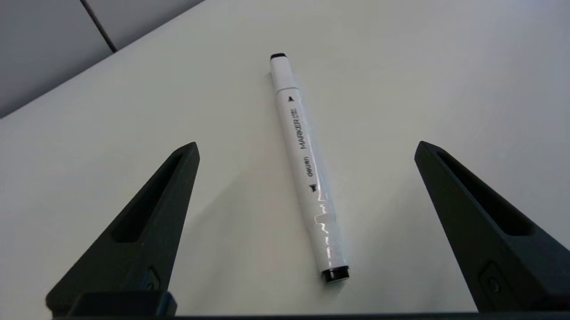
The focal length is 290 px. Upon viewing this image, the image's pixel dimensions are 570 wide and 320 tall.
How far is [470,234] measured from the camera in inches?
3.33

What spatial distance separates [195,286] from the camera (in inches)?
5.56

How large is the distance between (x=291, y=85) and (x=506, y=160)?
14.0 centimetres

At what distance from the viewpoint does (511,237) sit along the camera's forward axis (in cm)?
7.2

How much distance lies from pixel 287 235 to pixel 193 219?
53mm

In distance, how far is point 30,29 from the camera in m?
0.184

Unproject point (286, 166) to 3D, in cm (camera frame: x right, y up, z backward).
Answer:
(-0.2, -0.1, -17.4)

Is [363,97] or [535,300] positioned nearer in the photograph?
[535,300]

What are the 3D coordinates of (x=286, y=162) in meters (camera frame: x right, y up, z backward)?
(-0.002, 0.001, -0.175)

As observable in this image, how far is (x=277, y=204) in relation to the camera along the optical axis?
161 mm

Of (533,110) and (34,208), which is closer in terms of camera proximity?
(34,208)

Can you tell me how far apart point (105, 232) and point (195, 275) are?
80 millimetres

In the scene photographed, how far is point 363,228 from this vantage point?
15.3 centimetres

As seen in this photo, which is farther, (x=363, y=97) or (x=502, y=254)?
(x=363, y=97)

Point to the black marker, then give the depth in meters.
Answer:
(307, 165), 0.157 meters

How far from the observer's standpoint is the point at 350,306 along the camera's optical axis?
13.5cm

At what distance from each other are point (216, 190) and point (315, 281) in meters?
0.075

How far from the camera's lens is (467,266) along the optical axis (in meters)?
0.087
